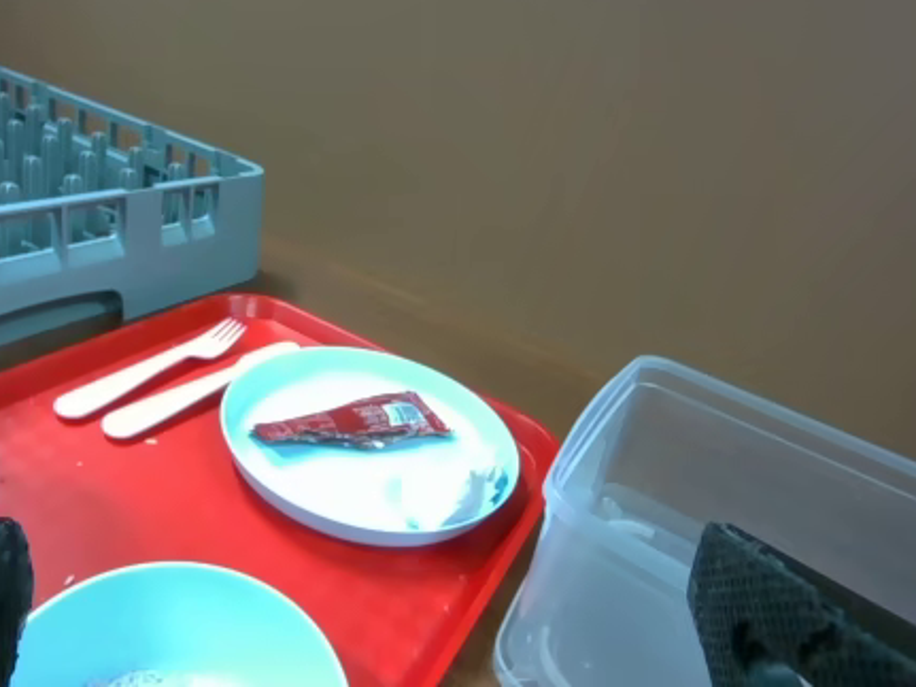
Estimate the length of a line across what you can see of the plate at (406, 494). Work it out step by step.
Physical span: about 17.8 cm
Edges: (223, 398), (509, 494)
Apparent span = sqrt((509 - 223)^2 + (494 - 398)^2) = 302 px
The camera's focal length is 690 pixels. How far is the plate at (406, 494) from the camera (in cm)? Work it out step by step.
Depth = focal length * physical span / apparent span = 690 * 17.8 / 302 = 40.7 cm
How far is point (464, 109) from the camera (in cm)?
61.0
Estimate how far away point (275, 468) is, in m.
0.392
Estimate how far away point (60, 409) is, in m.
0.402
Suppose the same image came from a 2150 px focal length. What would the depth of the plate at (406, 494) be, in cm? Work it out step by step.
Depth = focal length * physical span / apparent span = 2150 * 17.8 / 302 = 126.7 cm
